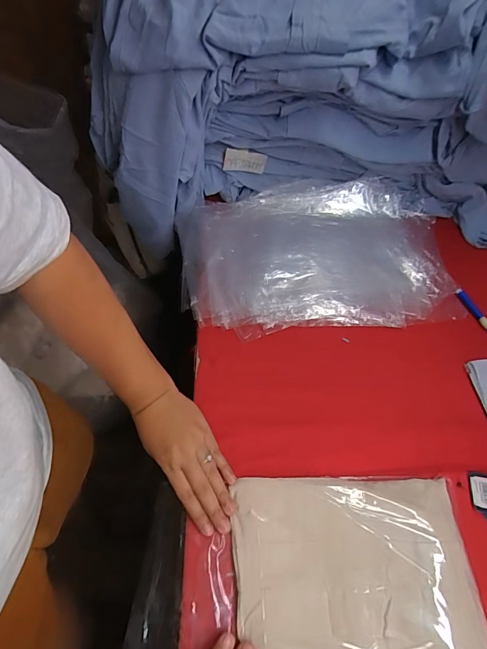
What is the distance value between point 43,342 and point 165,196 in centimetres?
52.0

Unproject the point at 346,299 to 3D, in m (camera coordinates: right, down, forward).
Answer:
(0.165, -0.040, 0.578)

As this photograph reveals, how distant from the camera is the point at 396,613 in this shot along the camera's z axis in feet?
1.196

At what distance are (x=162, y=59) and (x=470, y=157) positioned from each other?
0.517m

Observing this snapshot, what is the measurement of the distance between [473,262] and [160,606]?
0.700 meters

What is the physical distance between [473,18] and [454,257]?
1.113 feet

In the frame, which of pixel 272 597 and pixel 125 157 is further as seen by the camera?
pixel 125 157

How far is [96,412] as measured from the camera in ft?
3.135

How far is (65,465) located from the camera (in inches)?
21.09

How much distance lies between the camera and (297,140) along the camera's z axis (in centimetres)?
60.0

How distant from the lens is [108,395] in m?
0.958

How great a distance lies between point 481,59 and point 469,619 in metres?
0.687

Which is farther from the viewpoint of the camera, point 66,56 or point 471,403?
point 66,56

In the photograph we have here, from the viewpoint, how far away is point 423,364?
0.537 metres

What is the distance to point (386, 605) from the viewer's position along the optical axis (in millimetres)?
369

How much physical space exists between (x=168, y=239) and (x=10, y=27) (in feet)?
1.535

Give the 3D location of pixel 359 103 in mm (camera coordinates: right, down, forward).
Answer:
(175, -335, 546)

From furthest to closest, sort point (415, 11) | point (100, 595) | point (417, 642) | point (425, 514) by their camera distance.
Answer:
point (100, 595) > point (415, 11) > point (425, 514) > point (417, 642)

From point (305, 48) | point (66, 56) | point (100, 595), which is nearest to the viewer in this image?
point (305, 48)

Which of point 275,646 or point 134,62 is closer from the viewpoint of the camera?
point 275,646

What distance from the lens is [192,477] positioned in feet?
1.377

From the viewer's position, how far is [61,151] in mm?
719

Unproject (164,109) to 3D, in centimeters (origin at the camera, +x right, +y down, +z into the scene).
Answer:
(-11.1, -30.3, 50.8)
